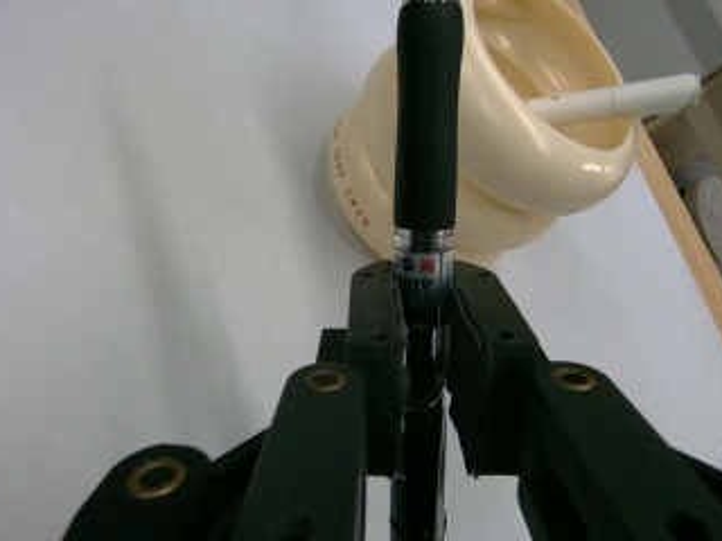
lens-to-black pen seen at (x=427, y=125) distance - 3.3 inches.
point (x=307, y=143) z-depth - 9.2 inches.
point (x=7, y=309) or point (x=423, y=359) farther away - Point (x=7, y=309).
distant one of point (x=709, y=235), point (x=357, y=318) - Point (x=709, y=235).
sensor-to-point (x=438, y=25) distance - 3.2 inches.
